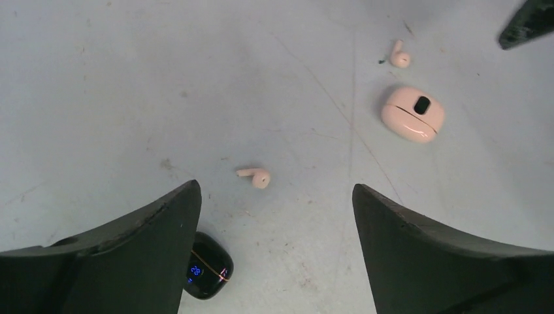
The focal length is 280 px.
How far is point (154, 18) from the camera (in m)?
0.294
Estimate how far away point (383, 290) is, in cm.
10.8
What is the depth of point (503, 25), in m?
0.293
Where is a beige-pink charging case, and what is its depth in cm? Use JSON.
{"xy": [412, 114], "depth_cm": 25.2}
